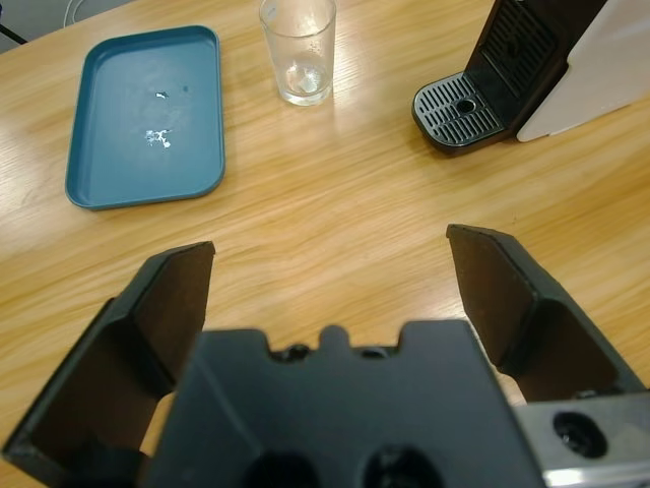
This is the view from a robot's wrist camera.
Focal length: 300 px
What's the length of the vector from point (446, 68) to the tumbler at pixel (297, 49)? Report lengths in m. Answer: I'd say 0.192 metres.
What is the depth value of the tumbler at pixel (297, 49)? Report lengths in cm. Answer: About 28.1 centimetres from the camera.
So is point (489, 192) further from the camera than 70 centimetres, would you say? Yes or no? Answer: No
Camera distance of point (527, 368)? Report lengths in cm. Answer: 8.2 centimetres.
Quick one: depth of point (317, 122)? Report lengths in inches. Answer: Roughly 13.6 inches from the viewpoint.
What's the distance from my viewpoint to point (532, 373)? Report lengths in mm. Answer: I'd say 80 millimetres.
